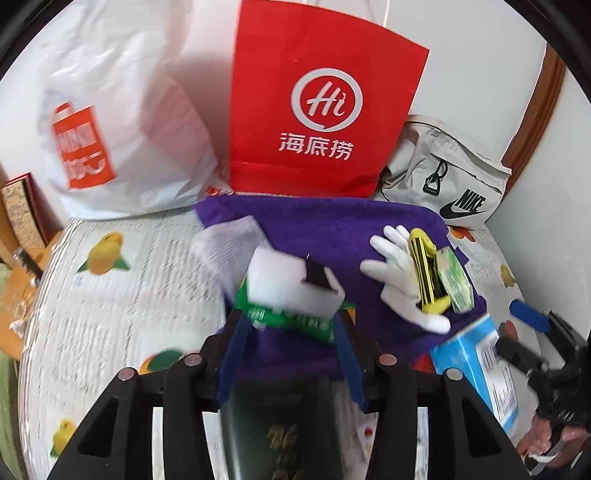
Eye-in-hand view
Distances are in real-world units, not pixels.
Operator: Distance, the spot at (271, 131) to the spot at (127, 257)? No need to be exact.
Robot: The distance from the spot at (271, 131) to the spot at (127, 257) is 24 cm.
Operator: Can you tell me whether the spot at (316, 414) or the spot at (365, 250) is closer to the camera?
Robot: Between the spot at (316, 414) and the spot at (365, 250), the one that comes first in depth is the spot at (316, 414).
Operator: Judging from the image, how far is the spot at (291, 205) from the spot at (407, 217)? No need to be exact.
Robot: The direct distance between the spot at (291, 205) and the spot at (407, 217) works out to 20 cm.
